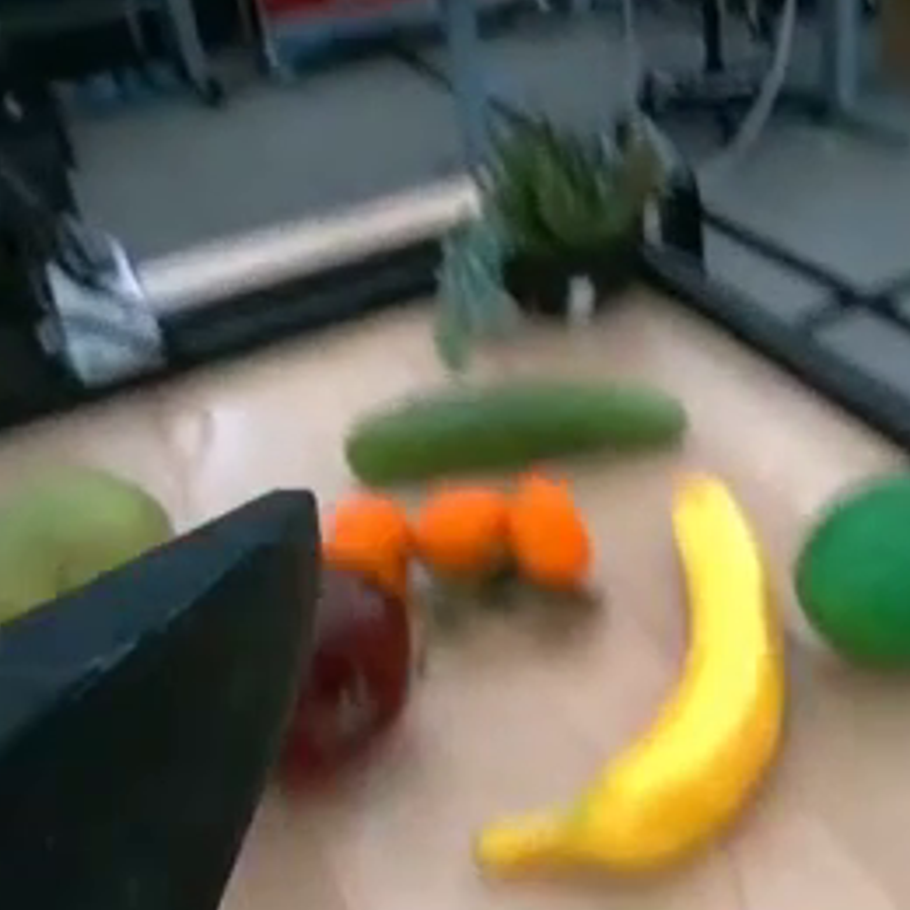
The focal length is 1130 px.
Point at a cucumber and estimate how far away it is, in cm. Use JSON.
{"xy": [481, 425], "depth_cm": 53.8}
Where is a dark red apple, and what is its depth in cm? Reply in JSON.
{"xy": [355, 684], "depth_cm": 37.1}
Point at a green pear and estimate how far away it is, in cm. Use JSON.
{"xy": [75, 519], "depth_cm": 43.7}
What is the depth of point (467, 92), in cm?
297.7
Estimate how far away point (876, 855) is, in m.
0.350
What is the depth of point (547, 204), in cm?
62.7
